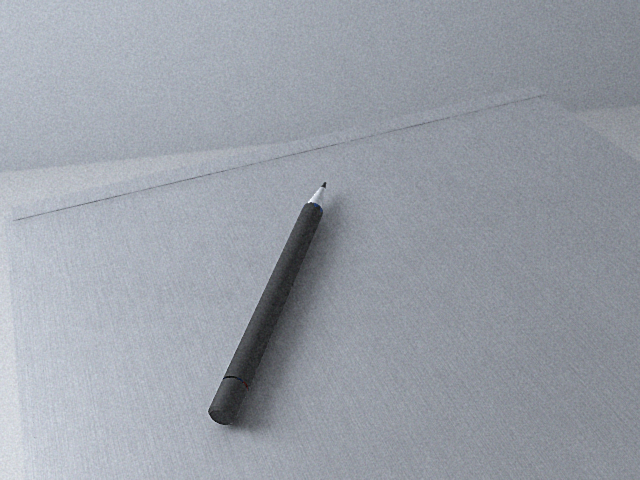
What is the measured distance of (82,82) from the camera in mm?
2561

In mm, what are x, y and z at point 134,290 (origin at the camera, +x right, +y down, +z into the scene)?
(-76, 21, 282)

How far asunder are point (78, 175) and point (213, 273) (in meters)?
2.604

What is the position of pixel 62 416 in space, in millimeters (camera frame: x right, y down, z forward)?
(-88, 60, 235)

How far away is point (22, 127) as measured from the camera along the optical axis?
2.636 m

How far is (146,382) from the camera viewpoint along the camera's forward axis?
0.245 meters

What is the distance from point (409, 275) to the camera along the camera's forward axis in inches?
11.21

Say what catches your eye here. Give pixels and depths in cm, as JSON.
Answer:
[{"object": "pen", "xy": [266, 315], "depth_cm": 25.6}]

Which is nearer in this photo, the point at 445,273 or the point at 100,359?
the point at 100,359

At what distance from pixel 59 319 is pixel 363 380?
0.400 ft

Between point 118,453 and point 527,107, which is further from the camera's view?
point 527,107

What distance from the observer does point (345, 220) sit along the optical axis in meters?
0.314

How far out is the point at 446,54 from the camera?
107.48 inches

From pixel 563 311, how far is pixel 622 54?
2.952 meters

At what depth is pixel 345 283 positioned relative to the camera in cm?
28.2

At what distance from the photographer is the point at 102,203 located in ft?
1.079

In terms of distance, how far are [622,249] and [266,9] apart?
2383 mm

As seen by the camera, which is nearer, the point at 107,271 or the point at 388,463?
the point at 388,463
